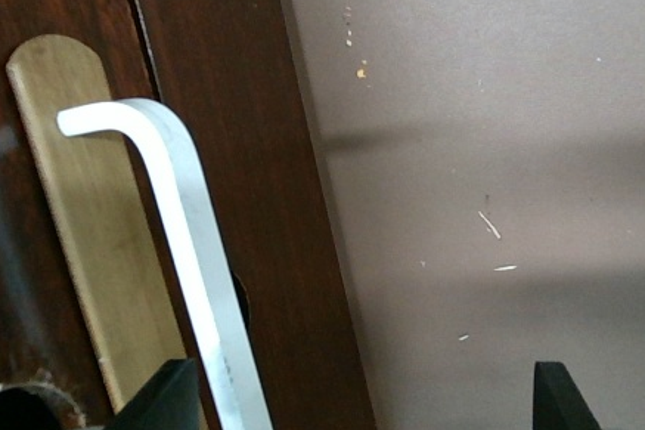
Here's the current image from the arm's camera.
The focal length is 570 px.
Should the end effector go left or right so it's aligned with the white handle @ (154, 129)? left
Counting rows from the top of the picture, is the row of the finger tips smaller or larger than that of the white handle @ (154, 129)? larger
